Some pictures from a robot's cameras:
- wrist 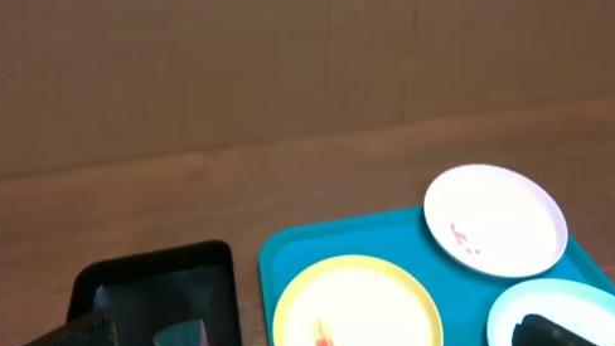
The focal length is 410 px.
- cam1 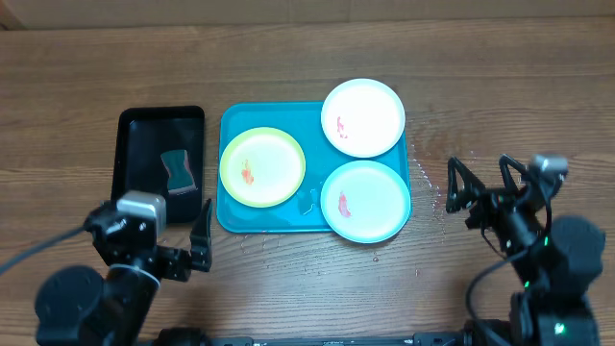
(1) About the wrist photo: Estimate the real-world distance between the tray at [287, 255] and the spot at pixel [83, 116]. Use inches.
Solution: 15.8
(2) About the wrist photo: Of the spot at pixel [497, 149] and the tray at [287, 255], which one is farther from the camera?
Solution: spot at pixel [497, 149]
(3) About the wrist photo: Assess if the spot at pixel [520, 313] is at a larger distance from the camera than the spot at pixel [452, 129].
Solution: No.
